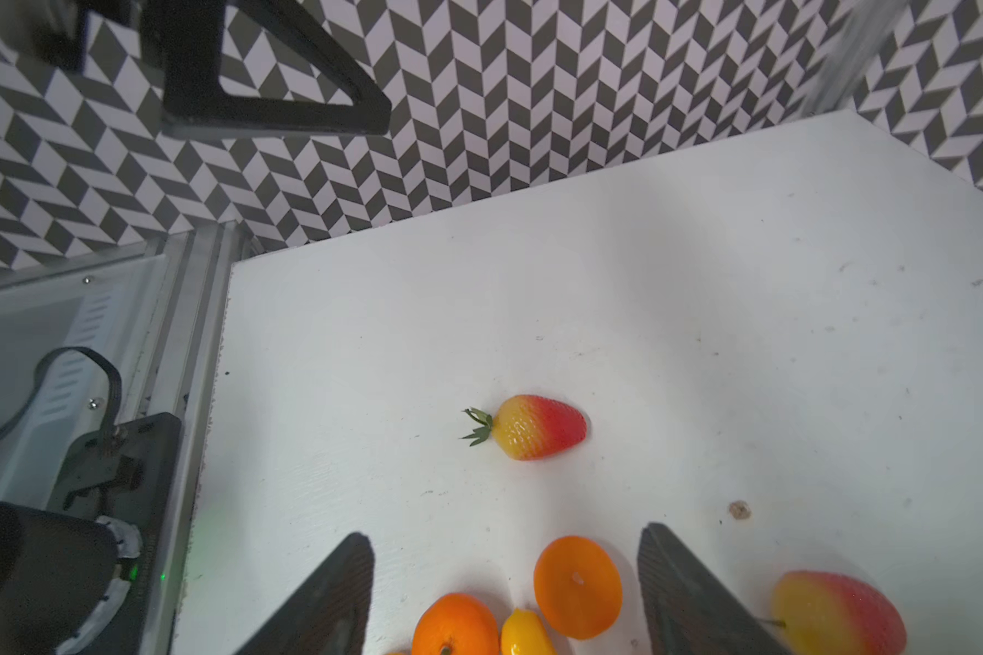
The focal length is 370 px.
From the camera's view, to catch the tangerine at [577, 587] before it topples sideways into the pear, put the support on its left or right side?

right

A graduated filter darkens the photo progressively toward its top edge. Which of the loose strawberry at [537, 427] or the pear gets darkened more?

the loose strawberry

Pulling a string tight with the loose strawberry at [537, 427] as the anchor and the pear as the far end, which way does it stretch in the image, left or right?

right

